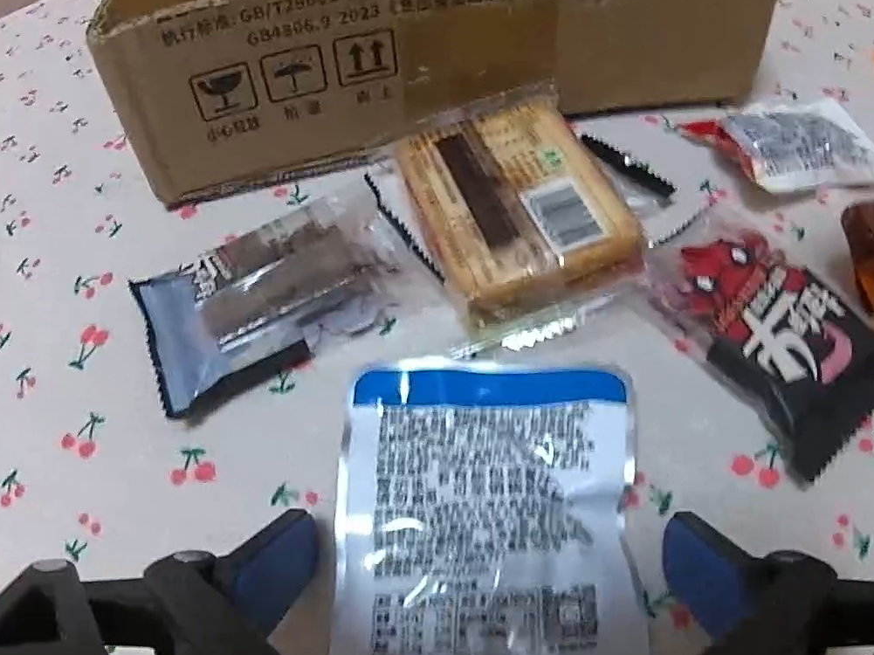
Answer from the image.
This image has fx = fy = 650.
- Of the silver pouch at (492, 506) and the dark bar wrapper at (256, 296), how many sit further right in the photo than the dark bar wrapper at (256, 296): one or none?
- one
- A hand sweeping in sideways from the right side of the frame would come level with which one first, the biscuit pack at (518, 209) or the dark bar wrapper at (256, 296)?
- the biscuit pack
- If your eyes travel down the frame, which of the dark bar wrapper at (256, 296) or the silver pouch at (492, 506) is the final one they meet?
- the silver pouch
